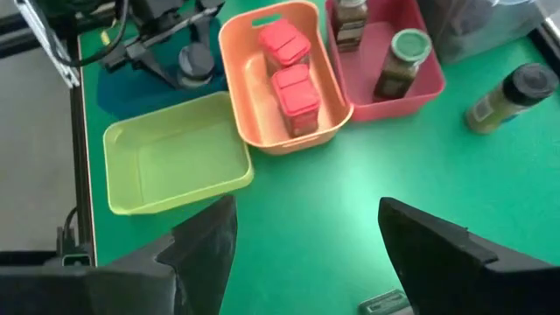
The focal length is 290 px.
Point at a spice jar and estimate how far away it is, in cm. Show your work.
Pixel: (529, 84)
Edge pixels: (500, 82), (520, 113)
Span in the image = √((520 - 500)² + (113 - 82)²) = 37 px
True span ≈ 4.3 cm
Distance from the camera = focal length × true span / span in the image = 290 × 4.3 / 37 = 33.7 cm
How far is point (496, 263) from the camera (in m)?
0.059
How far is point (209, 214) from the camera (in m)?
0.086
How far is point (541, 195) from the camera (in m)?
0.372
